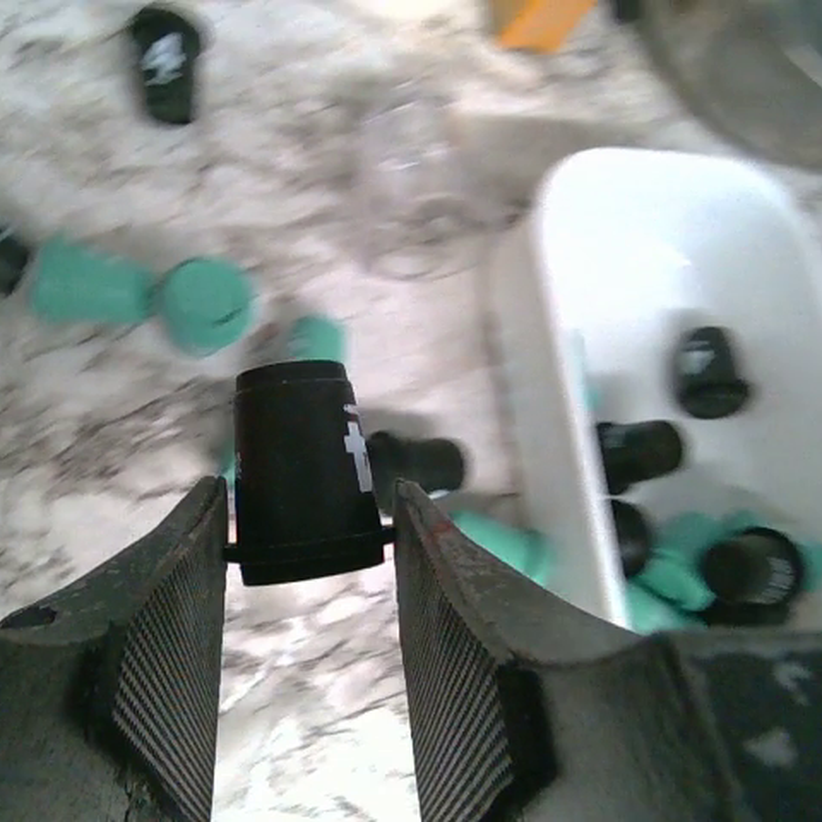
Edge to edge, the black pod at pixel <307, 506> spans 2.8 cm.
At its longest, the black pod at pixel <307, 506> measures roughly 4.6 cm.
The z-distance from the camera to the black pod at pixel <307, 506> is 13.4 cm.
